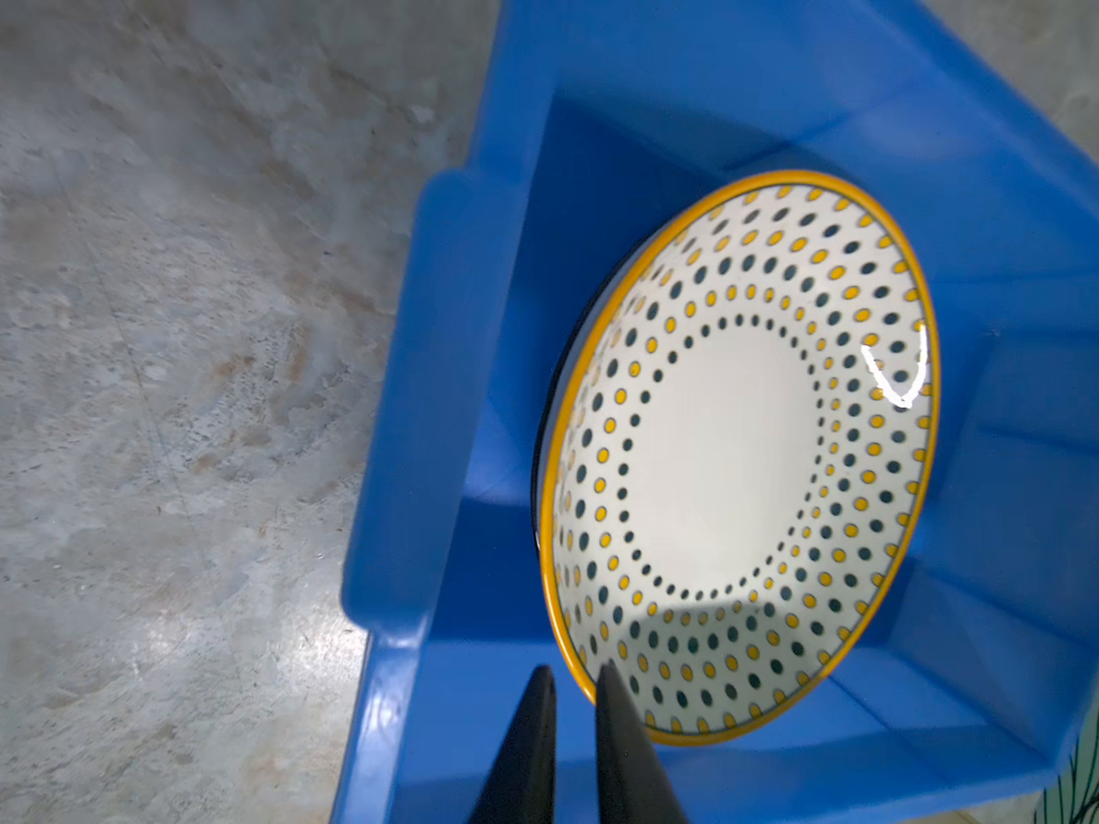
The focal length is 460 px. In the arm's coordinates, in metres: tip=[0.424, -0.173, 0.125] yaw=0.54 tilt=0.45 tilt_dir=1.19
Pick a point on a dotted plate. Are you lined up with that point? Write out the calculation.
Dotted plate: pixel (730, 457)
Where the gripper would land: (473, 496)
Error right in the picture ≈ 0.104 m
Error up in the picture ≈ 0.016 m
Picture right, in the arm's axes = (cos(yaw), sin(yaw)) = (cos(0.54), sin(0.54)) = (0.858, 0.514)
Picture up, in the arm's axes = (-sin(yaw), cos(yaw)) = (-0.514, 0.858)
Move = error right × picture right + error up × picture up = 0.104 × (0.858, 0.514) + 0.016 × (-0.514, 0.858) = (0.081, 0.067) m
New position = tip + move = (0.424, -0.173) + (0.081, 0.067) = (0.505, -0.106) m
Length of the move = √(0.081² + 0.067²) = 0.105 m
Lined up (within 0.02 m)? 0.105 ≥ 0.02, so no
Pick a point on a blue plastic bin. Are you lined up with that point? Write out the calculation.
Blue plastic bin: pixel (424, 428)
Where the gripper would land: (473, 496)
Error right in the picture ≈ -0.024 m
Error up in the picture ≈ 0.050 m
Picture right, in the arm's axes = (cos(yaw), sin(yaw)) = (cos(0.54), sin(0.54)) = (0.858, 0.514)
Picture up, in the arm's axes = (-sin(yaw), cos(yaw)) = (-0.514, 0.858)
Move = error right × picture right + error up × picture up = -0.024 × (0.858, 0.514) + 0.050 × (-0.514, 0.858) = (-0.046, 0.031) m
New position = tip + move = (0.424, -0.173) + (-0.046, 0.031) = (0.378, -0.142) m
Length of the move = √((-0.046)² + 0.031²) = 0.055 m
Lined up (within 0.02 m)? 0.055 ≥ 0.02, so no
